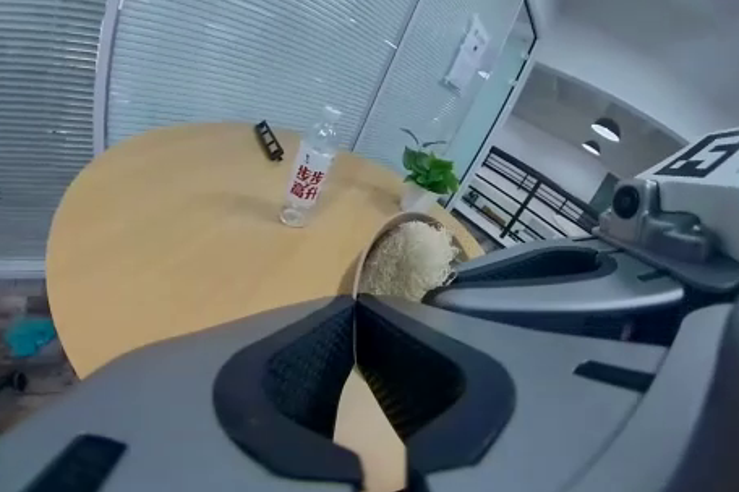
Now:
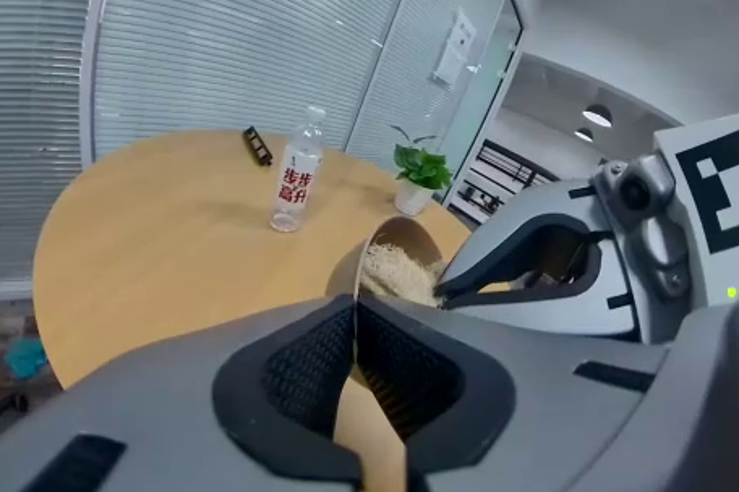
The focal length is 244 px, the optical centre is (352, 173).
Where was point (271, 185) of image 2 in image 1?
[283, 180]
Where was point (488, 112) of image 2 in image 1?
[497, 119]
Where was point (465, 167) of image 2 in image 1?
[471, 173]
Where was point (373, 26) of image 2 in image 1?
[388, 28]
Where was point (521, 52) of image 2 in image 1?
[533, 61]
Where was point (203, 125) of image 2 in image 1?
[215, 117]
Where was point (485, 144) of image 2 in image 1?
[492, 151]
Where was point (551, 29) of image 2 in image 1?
[565, 41]
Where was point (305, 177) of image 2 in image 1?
[317, 175]
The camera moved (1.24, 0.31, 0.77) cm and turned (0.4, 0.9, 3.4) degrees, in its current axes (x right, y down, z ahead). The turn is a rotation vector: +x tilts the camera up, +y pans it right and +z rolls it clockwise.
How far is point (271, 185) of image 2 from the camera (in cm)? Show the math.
Same point in image 1: (283, 180)
Lens distortion: small
Without the rotation = (283, 180) rotated by (-0.4, -0.9, -3.4) degrees = (279, 186)
Parallax in x = 279 - 271 = 8 px, too small to triangulate
Depth ≈ 56.0 cm
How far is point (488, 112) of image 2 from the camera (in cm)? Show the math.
Same point in image 1: (497, 119)
Lens distortion: too large to triangulate
Depth ≈ 231.1 cm
